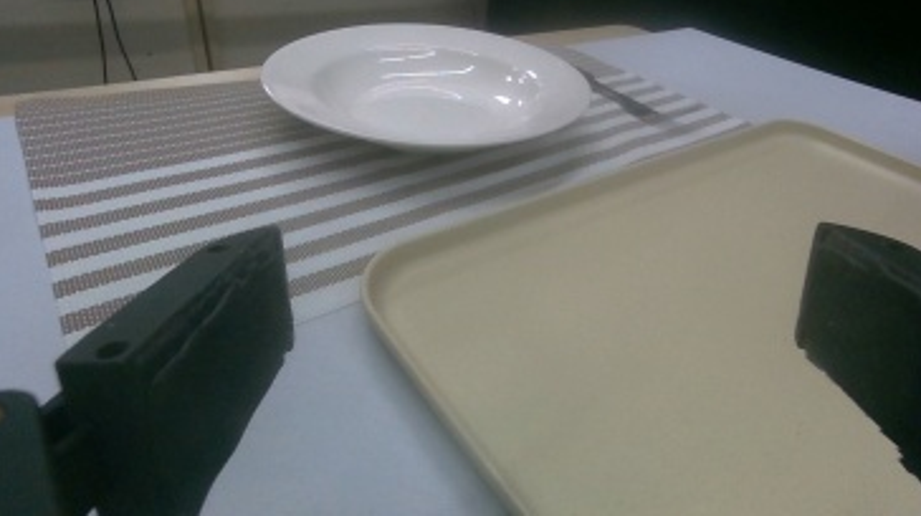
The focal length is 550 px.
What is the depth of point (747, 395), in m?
0.204
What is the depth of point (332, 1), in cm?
153.2
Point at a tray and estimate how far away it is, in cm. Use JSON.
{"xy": [588, 317], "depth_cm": 23.1}
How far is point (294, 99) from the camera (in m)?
0.322
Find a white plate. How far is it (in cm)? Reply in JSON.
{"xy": [408, 87], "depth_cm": 41.2}
